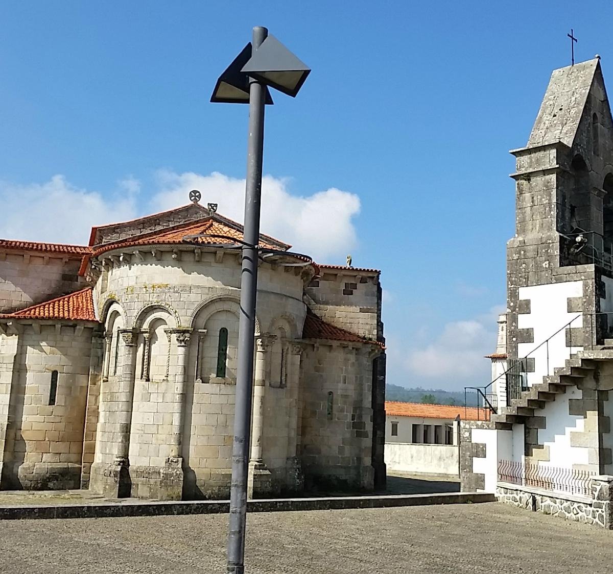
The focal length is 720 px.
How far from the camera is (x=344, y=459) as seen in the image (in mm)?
23547

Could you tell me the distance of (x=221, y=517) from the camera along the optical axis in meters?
14.6

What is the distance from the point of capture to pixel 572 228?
19.7 metres

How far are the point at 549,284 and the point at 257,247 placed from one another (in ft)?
45.2

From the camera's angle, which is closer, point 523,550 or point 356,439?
point 523,550

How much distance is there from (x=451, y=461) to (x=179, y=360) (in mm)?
21864

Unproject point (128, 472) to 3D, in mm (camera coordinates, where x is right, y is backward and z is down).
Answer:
(-4723, -19094, 4920)

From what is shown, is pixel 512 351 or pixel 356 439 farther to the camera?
pixel 356 439

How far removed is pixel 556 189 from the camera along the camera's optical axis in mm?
18844

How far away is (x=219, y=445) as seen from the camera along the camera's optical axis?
1903 centimetres

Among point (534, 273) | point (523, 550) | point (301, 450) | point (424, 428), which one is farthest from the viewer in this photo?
point (424, 428)

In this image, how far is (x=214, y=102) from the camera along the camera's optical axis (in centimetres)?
695

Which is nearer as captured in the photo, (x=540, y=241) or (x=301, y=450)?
(x=540, y=241)

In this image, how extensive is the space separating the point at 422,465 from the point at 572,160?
22.0 meters

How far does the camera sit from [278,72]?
6289 millimetres

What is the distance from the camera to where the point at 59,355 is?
21.2 m

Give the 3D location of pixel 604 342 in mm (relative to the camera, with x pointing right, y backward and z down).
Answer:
(7118, -17188, 1330)

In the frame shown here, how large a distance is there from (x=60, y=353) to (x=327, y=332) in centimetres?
829

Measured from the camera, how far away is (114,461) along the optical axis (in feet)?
63.3

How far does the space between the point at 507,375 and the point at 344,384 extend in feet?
21.1

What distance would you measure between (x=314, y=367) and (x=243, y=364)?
17.6 m

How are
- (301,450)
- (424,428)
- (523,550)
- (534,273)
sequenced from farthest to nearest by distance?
1. (424,428)
2. (301,450)
3. (534,273)
4. (523,550)

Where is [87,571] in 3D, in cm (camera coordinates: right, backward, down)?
(-291, -957, 378)
